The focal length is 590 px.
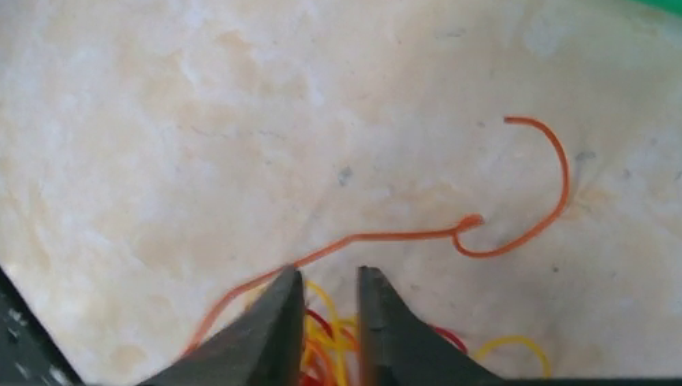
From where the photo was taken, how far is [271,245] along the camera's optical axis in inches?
9.31

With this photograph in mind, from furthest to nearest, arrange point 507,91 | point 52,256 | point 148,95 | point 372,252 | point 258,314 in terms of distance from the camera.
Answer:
point 52,256, point 148,95, point 372,252, point 507,91, point 258,314

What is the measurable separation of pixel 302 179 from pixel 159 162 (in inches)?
3.04

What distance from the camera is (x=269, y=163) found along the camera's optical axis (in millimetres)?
238

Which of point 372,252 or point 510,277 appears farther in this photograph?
point 372,252

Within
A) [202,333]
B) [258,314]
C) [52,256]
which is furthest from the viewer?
[52,256]

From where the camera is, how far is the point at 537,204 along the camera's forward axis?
0.612 ft

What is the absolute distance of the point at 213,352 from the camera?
90 mm

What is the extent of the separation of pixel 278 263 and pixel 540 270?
0.100m

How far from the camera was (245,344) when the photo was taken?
0.306ft

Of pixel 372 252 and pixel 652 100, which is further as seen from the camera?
pixel 372 252

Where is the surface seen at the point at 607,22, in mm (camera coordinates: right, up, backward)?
(81, 52, -178)

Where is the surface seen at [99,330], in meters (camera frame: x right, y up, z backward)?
(-0.116, -0.066, -0.283)

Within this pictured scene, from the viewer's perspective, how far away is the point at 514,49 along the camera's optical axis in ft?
0.629

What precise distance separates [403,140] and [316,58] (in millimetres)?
50

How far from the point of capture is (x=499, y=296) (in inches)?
7.55

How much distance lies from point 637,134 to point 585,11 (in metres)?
0.042

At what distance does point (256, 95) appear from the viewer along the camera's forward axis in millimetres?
242

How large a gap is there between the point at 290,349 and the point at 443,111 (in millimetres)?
106

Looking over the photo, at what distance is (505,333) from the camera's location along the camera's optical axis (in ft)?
0.624

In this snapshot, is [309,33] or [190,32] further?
[190,32]

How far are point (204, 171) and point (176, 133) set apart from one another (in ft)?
0.078

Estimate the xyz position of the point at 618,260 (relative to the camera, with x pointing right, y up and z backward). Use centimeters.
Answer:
(8.3, -2.0, -17.5)
